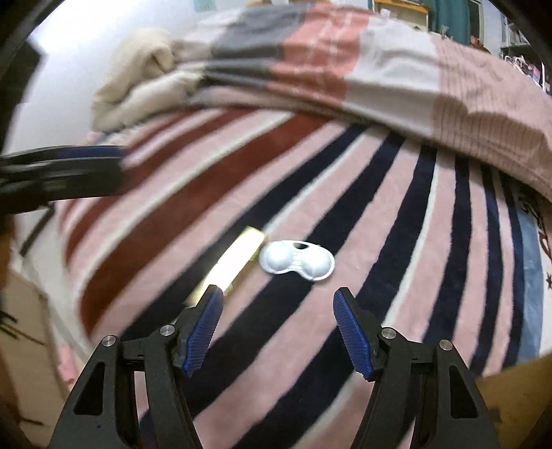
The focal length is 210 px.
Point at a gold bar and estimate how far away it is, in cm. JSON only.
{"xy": [231, 266], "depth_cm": 17.0}
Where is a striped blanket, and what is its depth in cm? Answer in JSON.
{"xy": [396, 214], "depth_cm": 20.5}
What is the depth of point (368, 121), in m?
0.326
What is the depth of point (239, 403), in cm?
11.6
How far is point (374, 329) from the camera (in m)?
0.077
